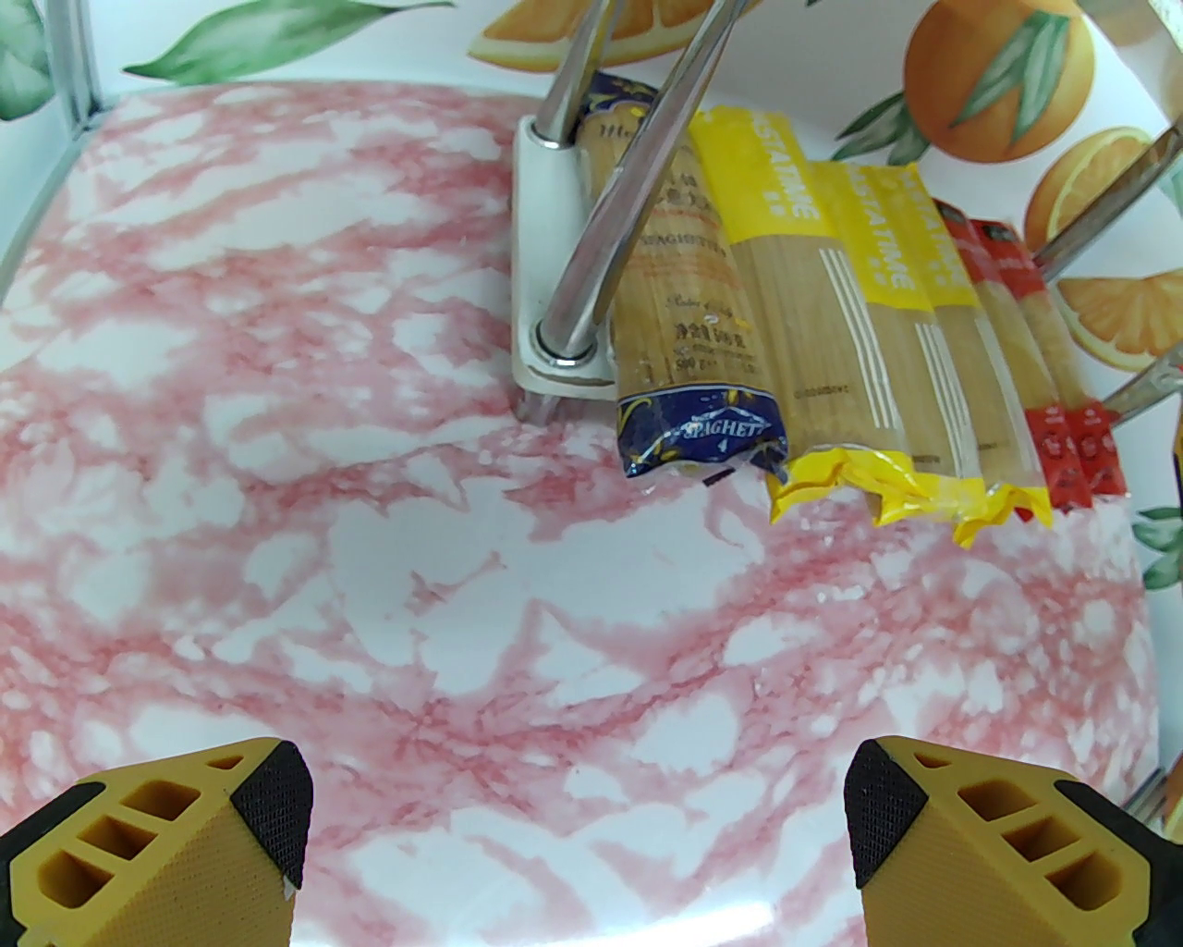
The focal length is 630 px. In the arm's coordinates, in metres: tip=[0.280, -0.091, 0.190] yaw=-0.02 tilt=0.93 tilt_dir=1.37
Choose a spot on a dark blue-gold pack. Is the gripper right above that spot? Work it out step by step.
Dark blue-gold pack: at (683, 305)
Where the gripper would land: (442, 752)
Error right in the picture ≈ 0.078 m
Error up in the picture ≈ 0.172 m
Picture right, in the arm's axes = (cos(yaw), sin(yaw)) = (cos(-0.02), sin(-0.02)) = (1.000, -0.020)
Picture up, in the arm's axes = (-sin(yaw), cos(yaw)) = (0.020, 1.000)
Move = error right · picture right + error up · picture up = 0.078 · (1.000, -0.020) + 0.172 · (0.020, 1.000) = (0.081, 0.170) m
New position = tip + move = (0.280, -0.091) + (0.081, 0.170) = (0.361, 0.079) m
Length of the move = √(0.081² + 0.170²) = 0.188 m
Lined up (within 0.02 m)? 0.188 ≥ 0.02, so no
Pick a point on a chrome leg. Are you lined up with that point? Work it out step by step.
Chrome leg: at (600, 232)
Where the gripper would land: (442, 752)
Error right in the picture ≈ 0.030 m
Error up in the picture ≈ 0.166 m
Picture right, in the arm's axes = (cos(yaw), sin(yaw)) = (cos(-0.02), sin(-0.02)) = (1.000, -0.020)
Picture up, in the arm's axes = (-sin(yaw), cos(yaw)) = (0.020, 1.000)
Move = error right · picture right + error up · picture up = 0.030 · (1.000, -0.020) + 0.166 · (0.020, 1.000) = (0.033, 0.165) m
New position = tip + move = (0.280, -0.091) + (0.033, 0.165) = (0.313, 0.074) m
Length of the move = √(0.033² + 0.165²) = 0.168 m
Lined up (within 0.02 m)? 0.168 ≥ 0.02, so no
